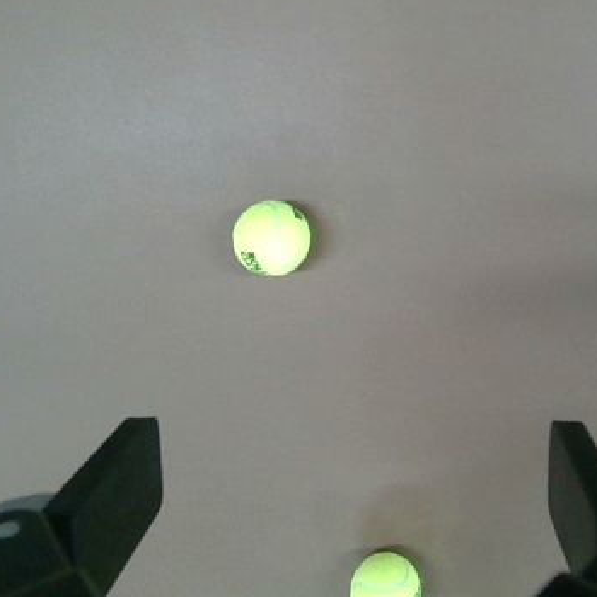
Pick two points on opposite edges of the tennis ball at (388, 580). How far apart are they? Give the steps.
Real size ≈ 6.7 cm
Edge pixels: (350, 580), (420, 580)
Apparent size = 420 − 350 = 70 px
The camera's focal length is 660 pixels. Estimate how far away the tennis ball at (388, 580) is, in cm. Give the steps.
Distance from the camera = focal length × real size ÷ apparent size = 660 × 6.7 ÷ 70 = 63.2 cm
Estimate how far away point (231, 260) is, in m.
0.635
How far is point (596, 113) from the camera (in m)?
0.612
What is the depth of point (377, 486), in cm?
65.7
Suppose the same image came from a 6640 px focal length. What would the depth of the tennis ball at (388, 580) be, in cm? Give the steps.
Distance from the camera = focal length × real size ÷ apparent size = 6640 × 6.7 ÷ 70 = 635.5 cm
